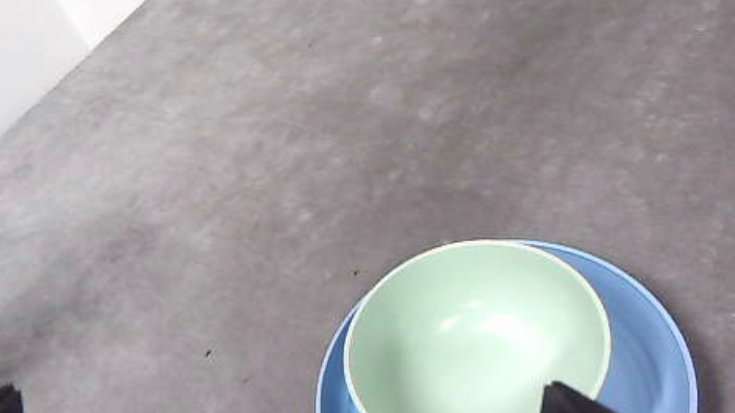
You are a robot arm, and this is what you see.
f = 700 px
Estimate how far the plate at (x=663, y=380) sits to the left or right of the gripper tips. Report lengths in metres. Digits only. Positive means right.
0.196

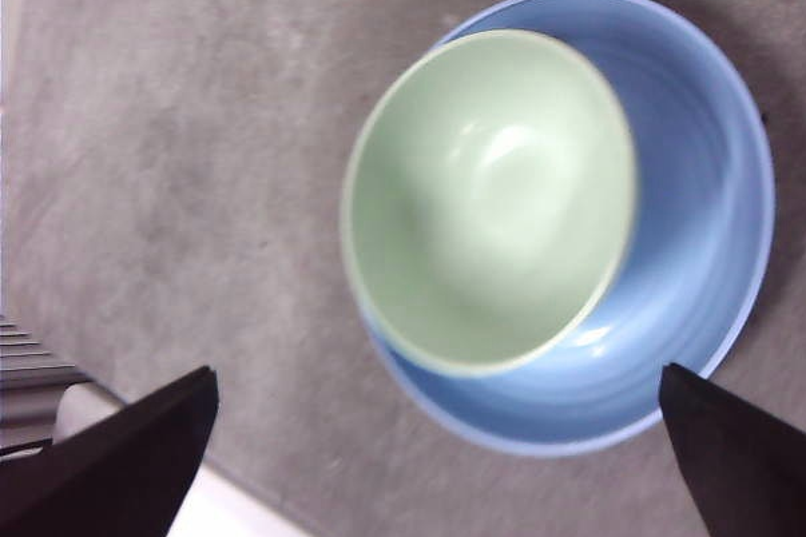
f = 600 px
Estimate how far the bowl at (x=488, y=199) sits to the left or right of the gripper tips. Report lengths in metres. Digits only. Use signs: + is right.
0.024

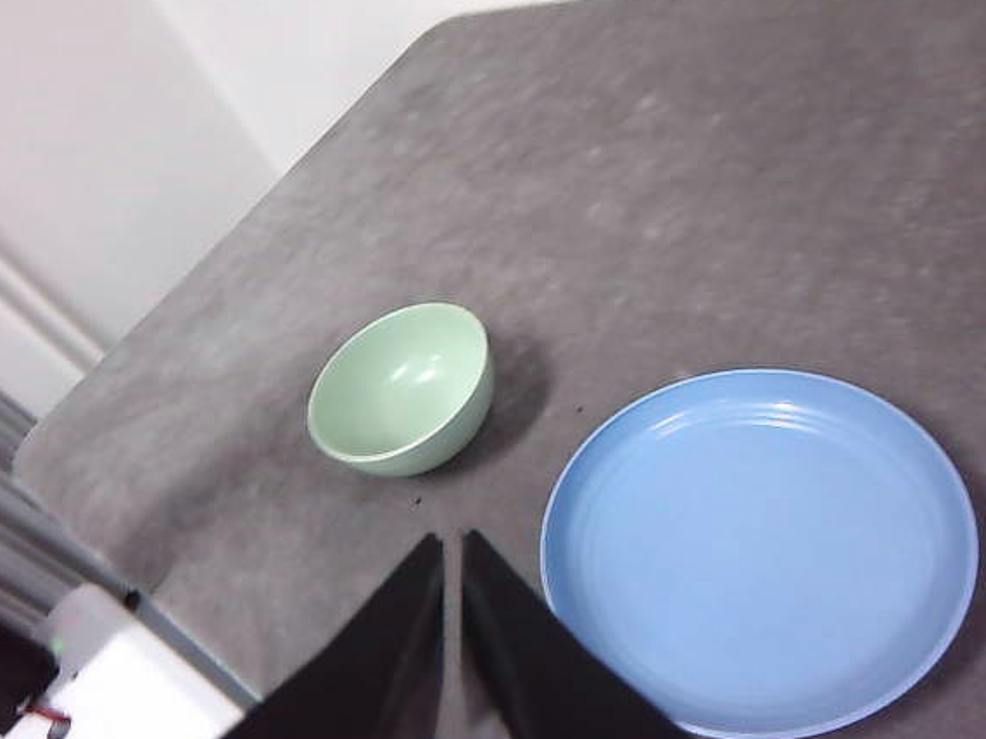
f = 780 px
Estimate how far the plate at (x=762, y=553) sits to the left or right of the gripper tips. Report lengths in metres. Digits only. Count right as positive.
0.156

